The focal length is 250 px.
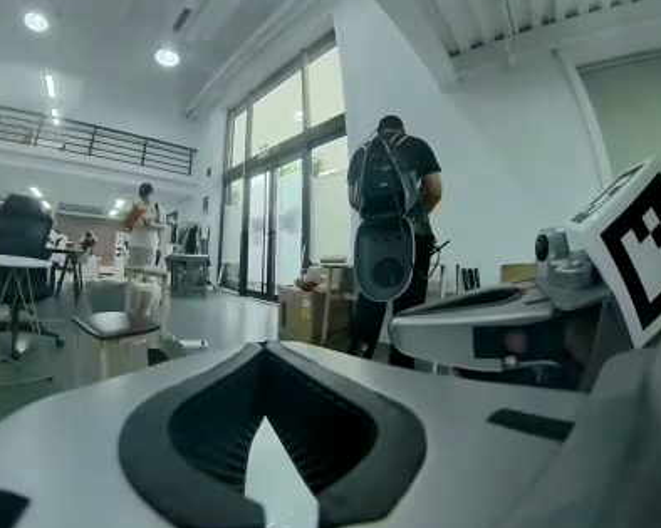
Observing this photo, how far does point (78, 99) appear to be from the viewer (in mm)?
3050

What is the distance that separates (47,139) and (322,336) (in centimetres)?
605.6

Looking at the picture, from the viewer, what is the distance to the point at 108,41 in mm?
2601

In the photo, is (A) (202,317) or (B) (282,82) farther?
(B) (282,82)

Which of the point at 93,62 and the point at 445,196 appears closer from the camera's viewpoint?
the point at 445,196

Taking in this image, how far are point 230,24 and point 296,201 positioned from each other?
3.729 metres

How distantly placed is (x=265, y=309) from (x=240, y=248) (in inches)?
62.77

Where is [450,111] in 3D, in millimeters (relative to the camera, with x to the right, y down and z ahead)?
(1225, -1387, 2176)

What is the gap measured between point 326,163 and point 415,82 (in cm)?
163.6

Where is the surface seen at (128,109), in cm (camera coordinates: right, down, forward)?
(-463.4, -364.4, 401.2)

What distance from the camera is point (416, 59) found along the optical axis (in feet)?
7.478

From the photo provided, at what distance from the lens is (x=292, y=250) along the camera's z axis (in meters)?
3.920

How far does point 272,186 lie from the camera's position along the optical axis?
418.7 centimetres

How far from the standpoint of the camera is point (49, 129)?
2725 millimetres

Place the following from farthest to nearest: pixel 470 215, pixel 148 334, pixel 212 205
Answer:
1. pixel 212 205
2. pixel 470 215
3. pixel 148 334

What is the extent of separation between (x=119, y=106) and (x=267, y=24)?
4.067 m

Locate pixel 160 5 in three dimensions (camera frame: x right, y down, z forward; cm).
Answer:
(-274.5, -466.6, 241.2)

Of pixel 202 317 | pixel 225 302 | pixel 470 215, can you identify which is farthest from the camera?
pixel 225 302

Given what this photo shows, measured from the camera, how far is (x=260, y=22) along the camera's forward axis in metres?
3.290

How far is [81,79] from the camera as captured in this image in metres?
2.994

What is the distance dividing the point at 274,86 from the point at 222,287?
4371mm

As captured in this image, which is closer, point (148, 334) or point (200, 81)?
point (148, 334)

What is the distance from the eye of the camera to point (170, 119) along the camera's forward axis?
4.882m
